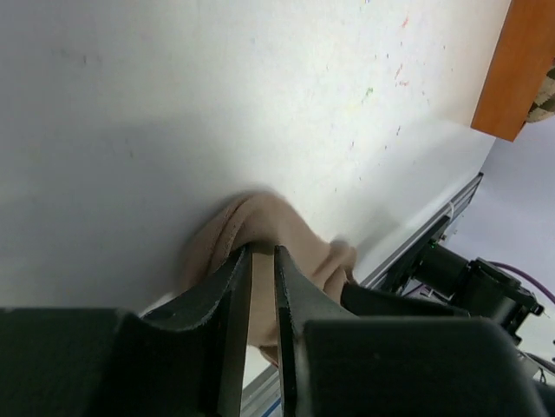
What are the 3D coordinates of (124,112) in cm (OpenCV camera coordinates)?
(-4.1, -2.6, 9.1)

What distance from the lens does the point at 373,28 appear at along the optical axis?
0.158 metres

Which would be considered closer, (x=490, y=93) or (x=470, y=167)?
(x=490, y=93)

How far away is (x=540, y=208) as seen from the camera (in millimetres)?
624

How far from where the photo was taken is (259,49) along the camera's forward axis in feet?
0.375

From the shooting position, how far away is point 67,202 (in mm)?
91

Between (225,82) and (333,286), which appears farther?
(333,286)

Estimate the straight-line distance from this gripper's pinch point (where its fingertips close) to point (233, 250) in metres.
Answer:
0.015

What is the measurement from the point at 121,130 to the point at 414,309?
0.222 m

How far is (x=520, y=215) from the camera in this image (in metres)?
0.654

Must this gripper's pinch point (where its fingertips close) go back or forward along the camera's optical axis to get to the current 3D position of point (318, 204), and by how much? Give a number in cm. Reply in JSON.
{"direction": "forward", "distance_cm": 5.3}

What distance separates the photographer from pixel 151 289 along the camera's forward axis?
131mm

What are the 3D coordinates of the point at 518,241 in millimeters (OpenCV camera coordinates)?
(486, 61, 675)

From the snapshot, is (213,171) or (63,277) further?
(213,171)

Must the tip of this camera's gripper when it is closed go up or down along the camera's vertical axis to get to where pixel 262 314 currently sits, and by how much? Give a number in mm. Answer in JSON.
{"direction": "down", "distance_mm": 39}

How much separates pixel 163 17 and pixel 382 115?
0.157 meters

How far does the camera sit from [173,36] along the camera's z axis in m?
0.091

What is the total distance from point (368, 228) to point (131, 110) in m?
0.240

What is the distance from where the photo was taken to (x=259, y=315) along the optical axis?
0.187 m

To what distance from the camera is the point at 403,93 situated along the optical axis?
21.7 cm

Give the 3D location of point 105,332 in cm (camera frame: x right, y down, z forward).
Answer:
(-1.7, 1.2, 3.3)

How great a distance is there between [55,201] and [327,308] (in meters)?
0.075

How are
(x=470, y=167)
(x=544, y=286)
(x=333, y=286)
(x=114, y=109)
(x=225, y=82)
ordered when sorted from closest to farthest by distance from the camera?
(x=114, y=109)
(x=225, y=82)
(x=333, y=286)
(x=470, y=167)
(x=544, y=286)

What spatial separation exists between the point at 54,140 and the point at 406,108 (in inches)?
8.41

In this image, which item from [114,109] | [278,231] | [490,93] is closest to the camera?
[114,109]

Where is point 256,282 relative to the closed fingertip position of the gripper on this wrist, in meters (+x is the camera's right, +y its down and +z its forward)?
(-0.004, 0.018, 0.020)

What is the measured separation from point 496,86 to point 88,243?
40.5 cm
